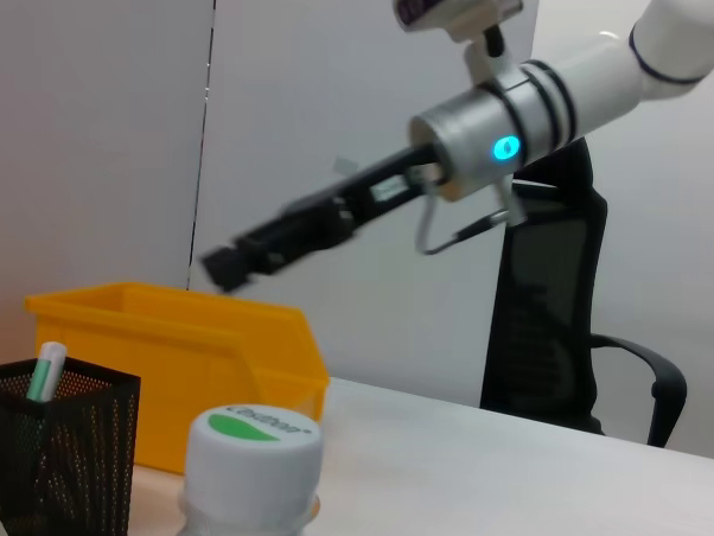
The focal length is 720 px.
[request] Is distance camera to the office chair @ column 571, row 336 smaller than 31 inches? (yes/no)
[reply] No
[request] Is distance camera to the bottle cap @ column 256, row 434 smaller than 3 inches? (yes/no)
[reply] No
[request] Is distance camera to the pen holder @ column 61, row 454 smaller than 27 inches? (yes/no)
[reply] Yes
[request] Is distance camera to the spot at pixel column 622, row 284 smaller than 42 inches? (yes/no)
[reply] No
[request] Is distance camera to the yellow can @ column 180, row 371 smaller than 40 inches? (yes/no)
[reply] Yes
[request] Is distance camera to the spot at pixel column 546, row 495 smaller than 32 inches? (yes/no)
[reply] Yes
